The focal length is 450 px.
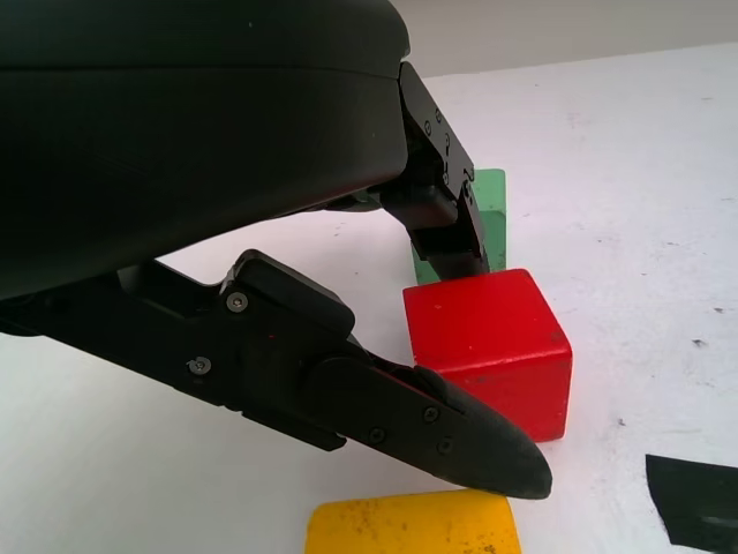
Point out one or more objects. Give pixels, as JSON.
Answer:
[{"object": "red block", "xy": [495, 337]}]

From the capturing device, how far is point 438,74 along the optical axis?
57.4 cm
